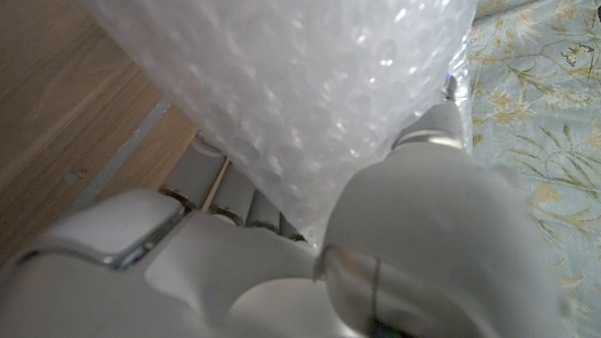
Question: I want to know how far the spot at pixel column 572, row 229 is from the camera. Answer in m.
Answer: approximately 0.510 m

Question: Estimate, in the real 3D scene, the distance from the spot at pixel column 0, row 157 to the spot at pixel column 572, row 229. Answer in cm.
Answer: approximately 83.7 cm

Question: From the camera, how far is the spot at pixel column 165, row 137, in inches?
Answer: approximately 15.3 in

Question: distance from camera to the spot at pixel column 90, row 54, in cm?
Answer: approximately 25.8 cm

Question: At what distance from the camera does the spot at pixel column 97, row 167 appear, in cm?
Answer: approximately 29.4 cm

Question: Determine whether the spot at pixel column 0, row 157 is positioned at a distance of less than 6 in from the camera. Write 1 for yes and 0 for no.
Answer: 0

